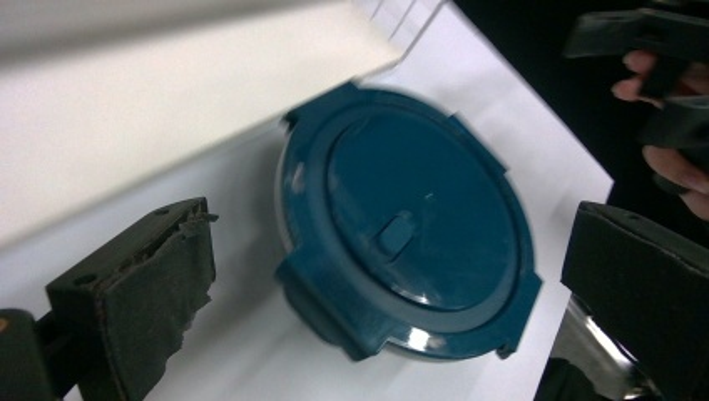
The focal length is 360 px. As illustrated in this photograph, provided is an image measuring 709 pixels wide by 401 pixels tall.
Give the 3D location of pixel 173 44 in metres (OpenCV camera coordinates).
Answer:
(-0.104, -0.090, 0.207)

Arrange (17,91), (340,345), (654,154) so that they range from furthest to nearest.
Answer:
(654,154) → (17,91) → (340,345)

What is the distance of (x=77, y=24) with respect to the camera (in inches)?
7.26

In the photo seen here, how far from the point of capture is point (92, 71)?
0.585ft

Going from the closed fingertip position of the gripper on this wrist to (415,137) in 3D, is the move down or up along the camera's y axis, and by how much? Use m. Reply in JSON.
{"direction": "up", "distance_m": 0.040}

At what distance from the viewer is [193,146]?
18.9 centimetres

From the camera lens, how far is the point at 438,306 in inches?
5.91

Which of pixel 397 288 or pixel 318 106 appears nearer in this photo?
pixel 397 288

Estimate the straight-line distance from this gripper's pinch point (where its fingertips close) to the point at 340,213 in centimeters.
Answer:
3.7

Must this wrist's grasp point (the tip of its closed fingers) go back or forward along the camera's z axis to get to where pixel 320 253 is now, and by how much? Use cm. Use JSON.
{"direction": "forward", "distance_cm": 2.3}

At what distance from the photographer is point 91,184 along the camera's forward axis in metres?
0.159

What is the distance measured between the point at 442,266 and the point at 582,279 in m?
0.078

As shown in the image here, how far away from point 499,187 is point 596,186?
10.99 inches

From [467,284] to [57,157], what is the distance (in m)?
0.187

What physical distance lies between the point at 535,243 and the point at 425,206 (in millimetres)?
189

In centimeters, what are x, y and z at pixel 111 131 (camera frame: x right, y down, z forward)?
(-11.5, -3.3, 17.1)

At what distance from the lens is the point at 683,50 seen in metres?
0.209

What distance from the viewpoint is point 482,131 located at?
34.5 centimetres

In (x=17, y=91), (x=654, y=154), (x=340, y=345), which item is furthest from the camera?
(x=654, y=154)

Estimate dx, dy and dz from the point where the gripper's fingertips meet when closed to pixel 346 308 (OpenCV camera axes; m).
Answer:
(-0.012, 0.032, 0.018)

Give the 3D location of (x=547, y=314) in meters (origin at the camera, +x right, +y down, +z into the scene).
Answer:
(0.150, 0.089, 0.280)

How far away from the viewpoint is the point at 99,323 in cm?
5.4

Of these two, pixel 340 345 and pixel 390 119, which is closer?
pixel 340 345

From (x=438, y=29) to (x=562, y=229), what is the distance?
0.796ft

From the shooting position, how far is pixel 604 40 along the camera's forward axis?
220mm

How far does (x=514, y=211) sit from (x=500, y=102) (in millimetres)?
223

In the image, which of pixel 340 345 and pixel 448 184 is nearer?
pixel 340 345
